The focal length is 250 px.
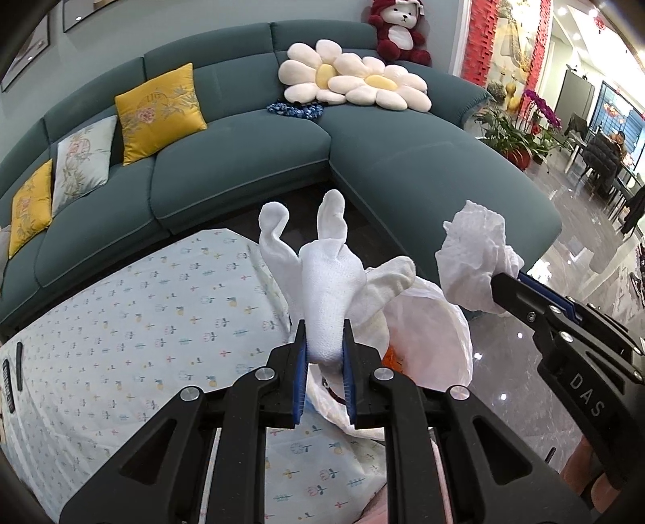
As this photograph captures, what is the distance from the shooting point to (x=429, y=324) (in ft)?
1.29

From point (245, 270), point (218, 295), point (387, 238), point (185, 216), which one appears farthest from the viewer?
point (185, 216)

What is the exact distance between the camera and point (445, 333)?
357 mm

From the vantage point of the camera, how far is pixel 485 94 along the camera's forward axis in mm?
914

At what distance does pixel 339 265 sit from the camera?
124mm

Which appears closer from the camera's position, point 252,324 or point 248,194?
point 252,324

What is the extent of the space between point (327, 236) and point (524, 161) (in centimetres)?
186.4

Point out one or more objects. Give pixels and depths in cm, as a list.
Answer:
- bunched white cloth (327, 282): 11.5 cm
- table (121, 323): 34.4 cm

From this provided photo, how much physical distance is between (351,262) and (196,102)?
117.2 centimetres

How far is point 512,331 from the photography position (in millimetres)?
792

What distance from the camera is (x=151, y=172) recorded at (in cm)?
75.9

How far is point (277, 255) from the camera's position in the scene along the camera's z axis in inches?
5.49

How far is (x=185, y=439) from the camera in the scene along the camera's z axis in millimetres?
45

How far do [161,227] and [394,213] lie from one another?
78.0cm

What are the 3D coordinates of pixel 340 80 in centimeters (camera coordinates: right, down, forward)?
(8.5, -92.7, 101.7)

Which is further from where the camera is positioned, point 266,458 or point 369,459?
point 369,459

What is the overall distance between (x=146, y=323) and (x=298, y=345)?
0.40m

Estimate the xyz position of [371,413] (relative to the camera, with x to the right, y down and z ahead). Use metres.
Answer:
(0.014, 0.045, 0.063)
